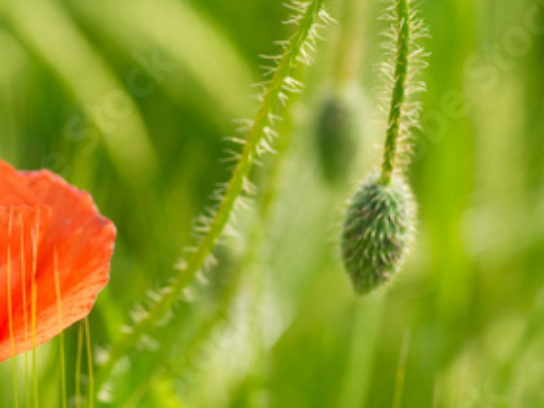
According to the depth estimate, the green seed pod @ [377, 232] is 32.6 cm from the camera.
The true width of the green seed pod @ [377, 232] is 1.3 cm.
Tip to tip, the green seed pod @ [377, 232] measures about 2.2 cm.
